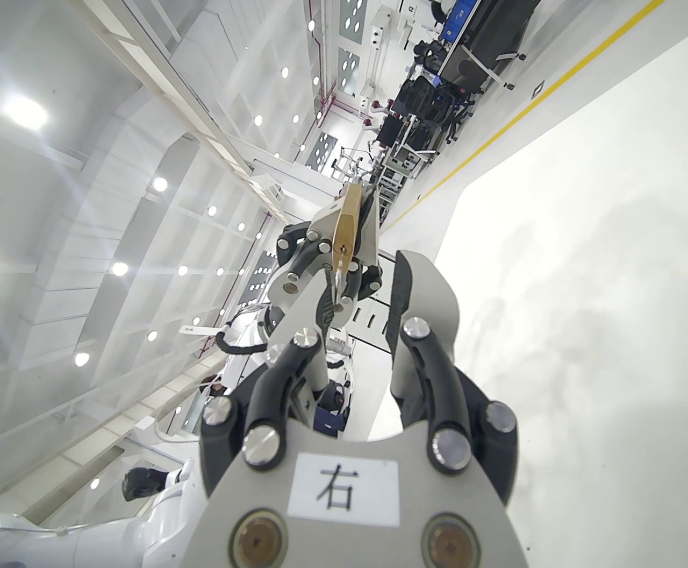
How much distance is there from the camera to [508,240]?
0.333 meters

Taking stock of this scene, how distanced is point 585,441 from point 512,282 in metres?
0.174

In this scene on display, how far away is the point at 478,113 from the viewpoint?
3.223 m

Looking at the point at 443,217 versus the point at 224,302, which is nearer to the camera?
the point at 443,217

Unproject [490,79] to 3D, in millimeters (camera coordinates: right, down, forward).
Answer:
(1882, -2501, 3327)

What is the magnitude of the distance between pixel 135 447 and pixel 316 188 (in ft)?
20.259

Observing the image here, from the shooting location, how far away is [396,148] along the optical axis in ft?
15.550

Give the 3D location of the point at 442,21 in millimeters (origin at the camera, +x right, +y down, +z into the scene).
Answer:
(1115, -2943, 2936)

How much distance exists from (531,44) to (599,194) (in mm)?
3433

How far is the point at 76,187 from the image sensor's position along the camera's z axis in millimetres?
2756

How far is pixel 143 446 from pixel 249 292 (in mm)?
3786

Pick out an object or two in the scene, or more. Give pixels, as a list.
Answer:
- lock (346,225)

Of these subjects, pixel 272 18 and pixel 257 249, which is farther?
pixel 257 249

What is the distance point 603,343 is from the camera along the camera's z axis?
6.78 inches

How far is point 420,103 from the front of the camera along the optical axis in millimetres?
3768

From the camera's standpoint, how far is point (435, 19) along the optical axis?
3064 millimetres

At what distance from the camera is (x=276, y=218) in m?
6.866

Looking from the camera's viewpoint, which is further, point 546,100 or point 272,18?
point 272,18
